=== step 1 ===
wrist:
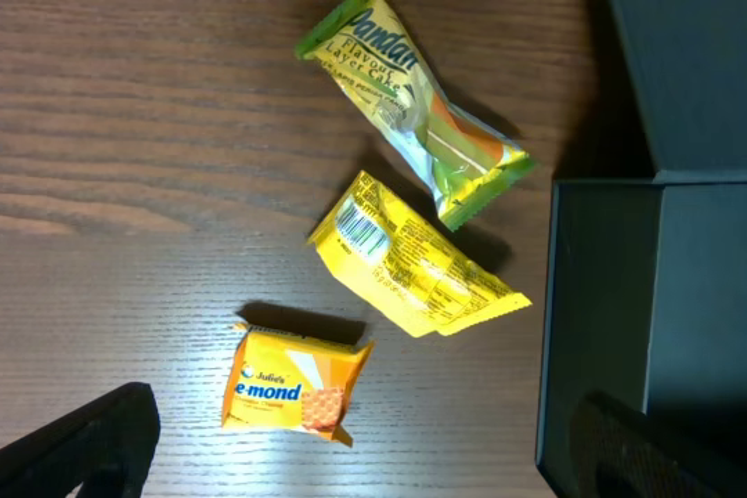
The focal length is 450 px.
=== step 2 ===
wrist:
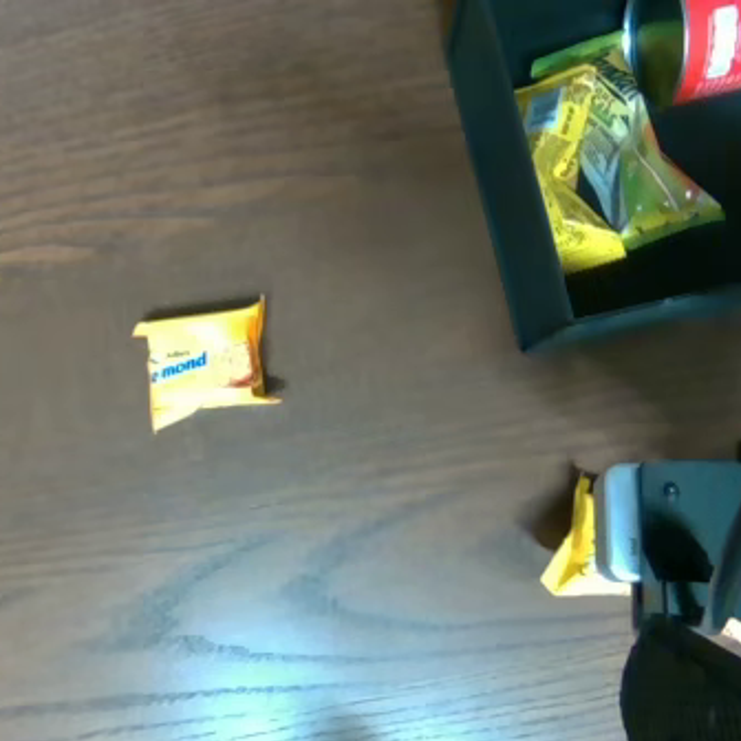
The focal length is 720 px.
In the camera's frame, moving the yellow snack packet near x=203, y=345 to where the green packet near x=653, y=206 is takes 0.229 meters to the right, 0.068 meters up and 0.025 meters back.
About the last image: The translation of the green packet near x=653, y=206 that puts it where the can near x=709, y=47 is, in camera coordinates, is 0.013 meters to the right, 0.068 meters up and 0.026 meters back.
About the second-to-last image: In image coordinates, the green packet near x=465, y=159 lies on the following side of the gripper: right.
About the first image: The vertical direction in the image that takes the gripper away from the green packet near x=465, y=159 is down.
